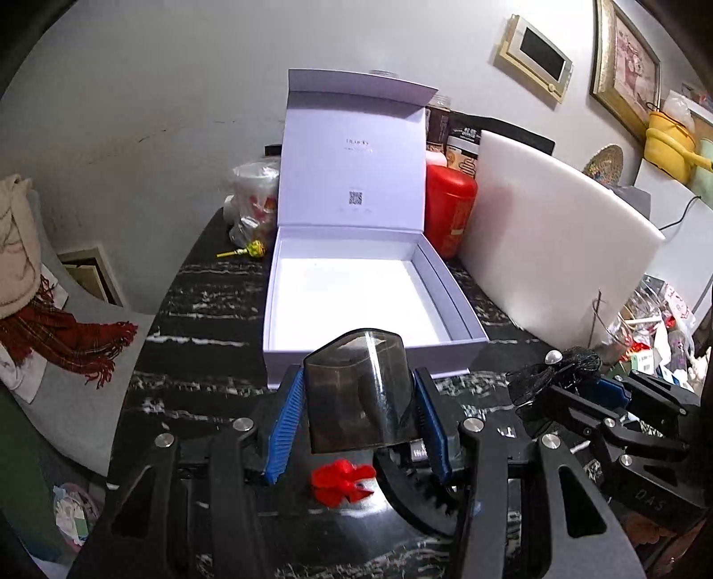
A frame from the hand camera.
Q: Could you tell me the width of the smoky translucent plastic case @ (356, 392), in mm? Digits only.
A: 44
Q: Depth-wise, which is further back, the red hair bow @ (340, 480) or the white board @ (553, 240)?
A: white board
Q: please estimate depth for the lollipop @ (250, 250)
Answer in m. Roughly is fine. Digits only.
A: 0.40
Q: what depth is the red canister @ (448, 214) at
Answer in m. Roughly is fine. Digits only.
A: 0.41
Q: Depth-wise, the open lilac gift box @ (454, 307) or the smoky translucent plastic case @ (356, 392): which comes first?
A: smoky translucent plastic case
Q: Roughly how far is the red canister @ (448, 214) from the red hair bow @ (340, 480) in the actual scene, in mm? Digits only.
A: 394
